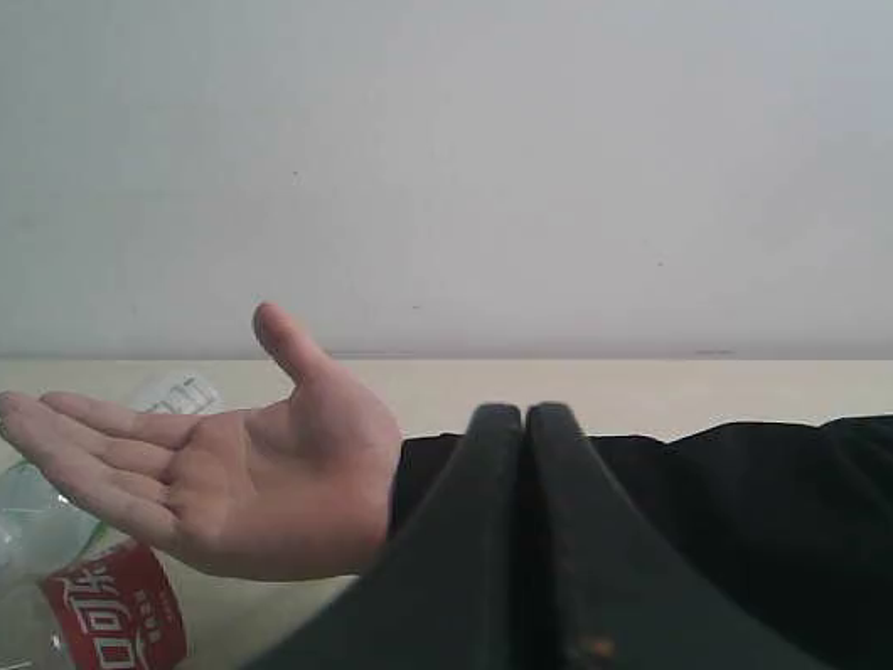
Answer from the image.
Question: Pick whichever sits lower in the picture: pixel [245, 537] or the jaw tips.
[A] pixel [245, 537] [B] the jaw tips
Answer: A

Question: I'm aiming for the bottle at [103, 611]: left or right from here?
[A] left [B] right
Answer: A

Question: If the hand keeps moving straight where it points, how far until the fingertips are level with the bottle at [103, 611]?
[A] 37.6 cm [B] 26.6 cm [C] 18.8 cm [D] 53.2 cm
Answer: C

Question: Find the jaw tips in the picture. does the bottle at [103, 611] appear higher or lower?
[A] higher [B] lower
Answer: B

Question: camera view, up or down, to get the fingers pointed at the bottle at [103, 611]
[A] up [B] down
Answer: B

